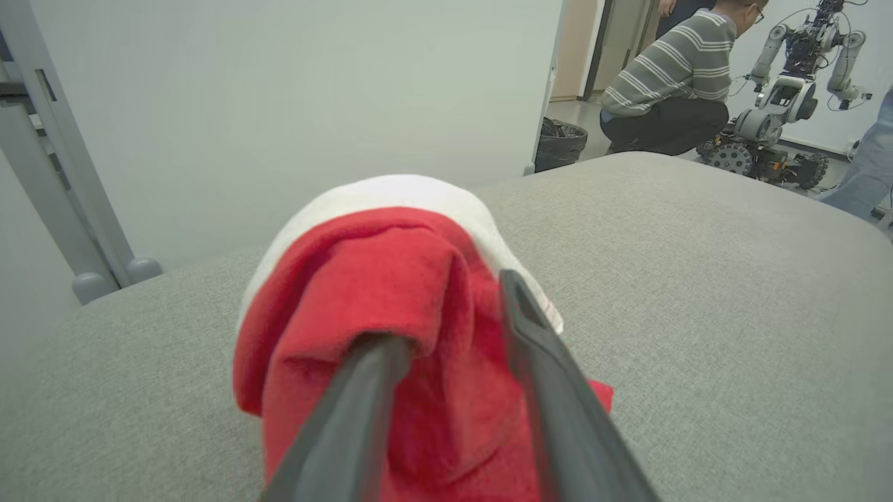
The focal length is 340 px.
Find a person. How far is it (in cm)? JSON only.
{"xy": [669, 90], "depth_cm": 143.7}
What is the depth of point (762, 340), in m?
0.272
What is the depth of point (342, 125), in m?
0.629
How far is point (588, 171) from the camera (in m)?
0.601
